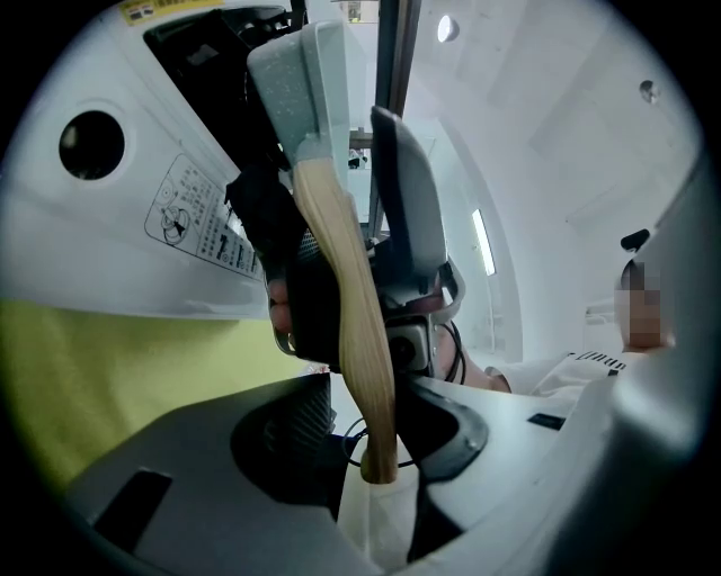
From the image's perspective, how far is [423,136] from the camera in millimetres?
2421

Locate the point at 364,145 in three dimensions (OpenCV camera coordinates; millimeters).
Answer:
(43, -1691, 1670)

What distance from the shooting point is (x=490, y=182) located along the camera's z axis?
1328 millimetres

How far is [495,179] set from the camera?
4.394ft

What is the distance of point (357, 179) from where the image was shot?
348.3cm

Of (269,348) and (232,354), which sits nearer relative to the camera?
(232,354)

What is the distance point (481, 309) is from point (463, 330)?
0.557 meters

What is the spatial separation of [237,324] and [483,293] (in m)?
3.433

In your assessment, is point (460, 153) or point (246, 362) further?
point (460, 153)

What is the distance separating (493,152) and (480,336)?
304.3 cm

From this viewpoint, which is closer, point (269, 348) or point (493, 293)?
point (269, 348)

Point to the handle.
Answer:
(337,270)

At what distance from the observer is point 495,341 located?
2.352m

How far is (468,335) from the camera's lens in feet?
9.906

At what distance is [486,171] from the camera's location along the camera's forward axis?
4.465ft

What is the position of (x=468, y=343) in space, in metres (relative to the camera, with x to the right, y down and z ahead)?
(2.150, 1.126, 2.995)

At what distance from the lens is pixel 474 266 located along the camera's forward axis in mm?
2811

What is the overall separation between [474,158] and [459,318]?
2776 mm
